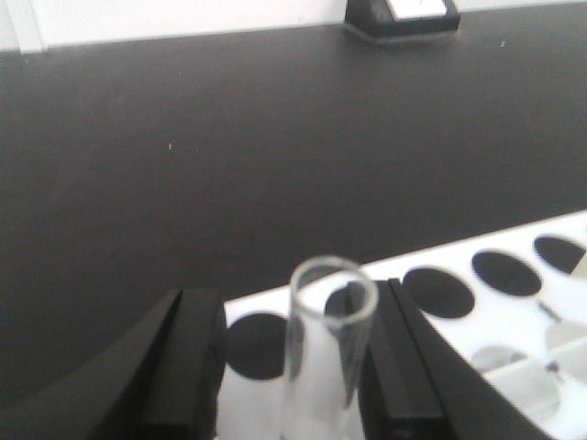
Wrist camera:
> Estimate how far from the lens pixel [238, 416] is.
0.12 meters
> Need depth of pixel [275, 236] from the camera.
0.31 meters
> How far from the camera would you say pixel [288, 401] is?
0.10 meters
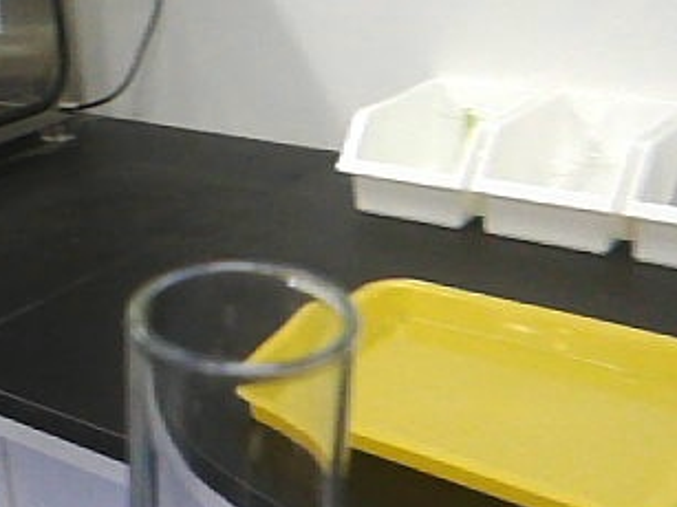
> Estimate how far from the lens pixel [49, 486] is.
0.93 meters
> Need depth of pixel [607, 80] from the camera.
1.31 meters
> How far from the camera would you say pixel [122, 305] is?
1.02 meters
